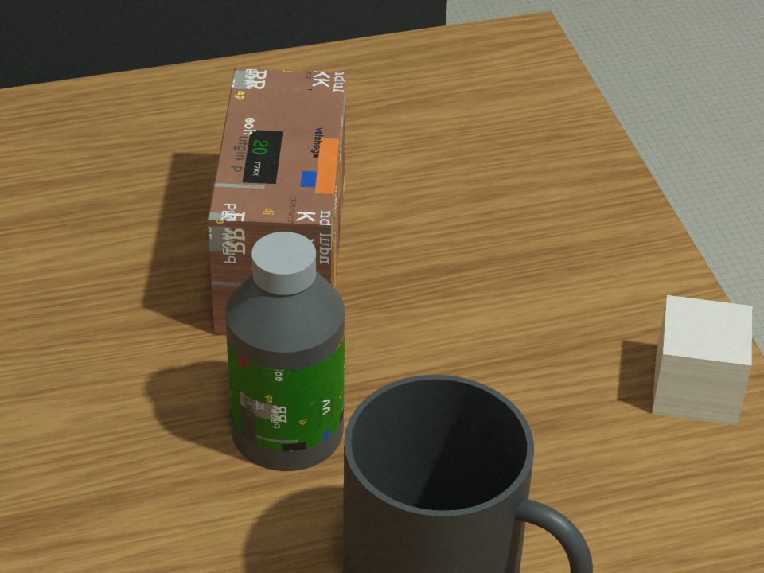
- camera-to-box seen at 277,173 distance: 92 centimeters
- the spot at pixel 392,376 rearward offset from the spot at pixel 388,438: 12 centimeters
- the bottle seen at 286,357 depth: 82 centimeters
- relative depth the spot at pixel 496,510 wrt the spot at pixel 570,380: -19 centimeters
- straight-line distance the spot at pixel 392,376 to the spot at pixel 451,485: 11 centimeters
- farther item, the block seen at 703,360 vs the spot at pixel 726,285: the spot at pixel 726,285
